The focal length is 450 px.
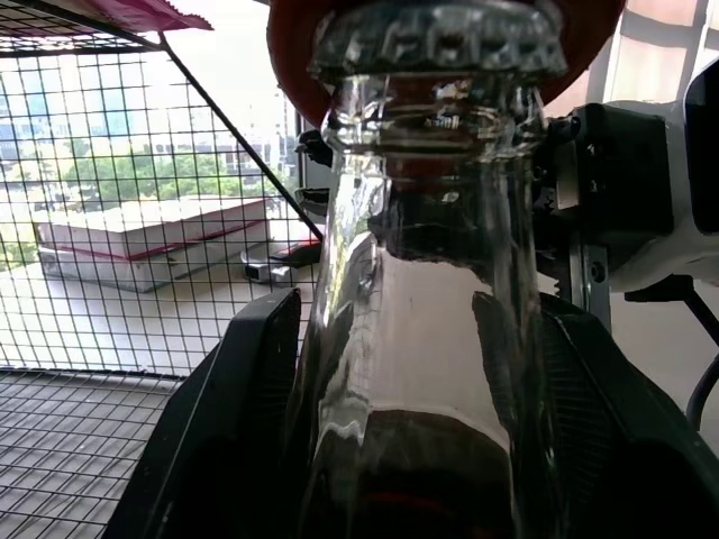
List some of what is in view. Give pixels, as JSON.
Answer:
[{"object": "crown cap", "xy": [438, 38]}]

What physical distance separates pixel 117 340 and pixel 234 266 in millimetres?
191

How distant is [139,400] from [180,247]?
0.814 ft

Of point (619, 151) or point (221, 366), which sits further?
point (619, 151)

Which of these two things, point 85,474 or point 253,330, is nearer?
point 253,330

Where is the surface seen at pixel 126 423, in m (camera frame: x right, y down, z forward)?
(-0.133, 0.086, 0.251)

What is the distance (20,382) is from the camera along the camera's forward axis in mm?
294

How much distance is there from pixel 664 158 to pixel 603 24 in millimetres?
94

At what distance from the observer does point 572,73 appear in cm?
7.2

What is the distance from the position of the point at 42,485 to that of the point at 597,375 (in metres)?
0.250

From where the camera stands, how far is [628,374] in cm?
6.5

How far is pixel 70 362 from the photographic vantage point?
0.313 m

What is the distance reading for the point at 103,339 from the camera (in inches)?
13.70

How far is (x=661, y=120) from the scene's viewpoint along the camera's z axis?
0.139m

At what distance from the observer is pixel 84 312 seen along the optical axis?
39.8cm

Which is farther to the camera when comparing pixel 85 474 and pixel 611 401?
pixel 85 474

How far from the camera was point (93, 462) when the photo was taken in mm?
222

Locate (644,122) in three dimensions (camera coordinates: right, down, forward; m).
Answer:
(0.089, -0.047, 0.138)
